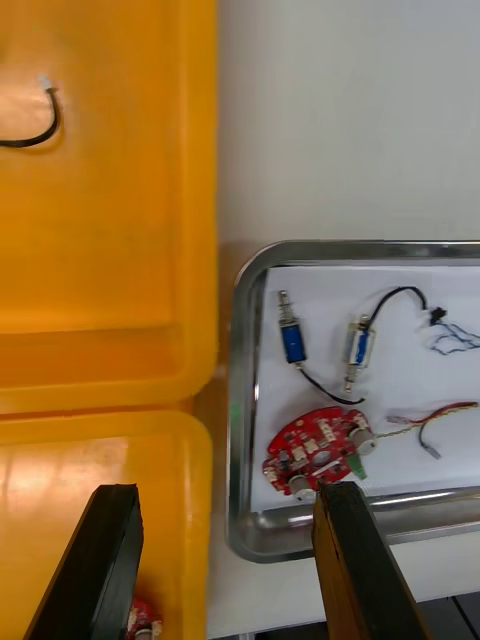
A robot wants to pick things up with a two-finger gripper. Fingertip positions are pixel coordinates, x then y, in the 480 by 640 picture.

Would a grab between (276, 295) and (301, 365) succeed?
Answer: Yes

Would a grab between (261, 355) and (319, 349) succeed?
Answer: Yes

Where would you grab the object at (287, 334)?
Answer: [[263, 332], [310, 318]]

